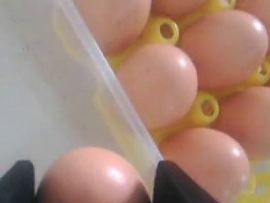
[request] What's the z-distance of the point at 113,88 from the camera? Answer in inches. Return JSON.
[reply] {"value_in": 6.8}
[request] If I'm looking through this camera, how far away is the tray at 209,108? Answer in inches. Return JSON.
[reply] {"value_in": 8.1}
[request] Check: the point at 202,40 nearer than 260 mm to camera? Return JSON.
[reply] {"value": true}
